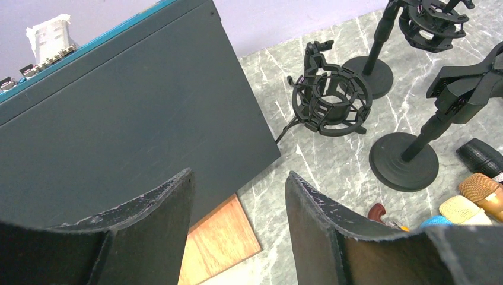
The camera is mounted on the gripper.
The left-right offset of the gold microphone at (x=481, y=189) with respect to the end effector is thirty-five centimetres to the right.
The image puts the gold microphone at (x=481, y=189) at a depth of thirty-eight centimetres.
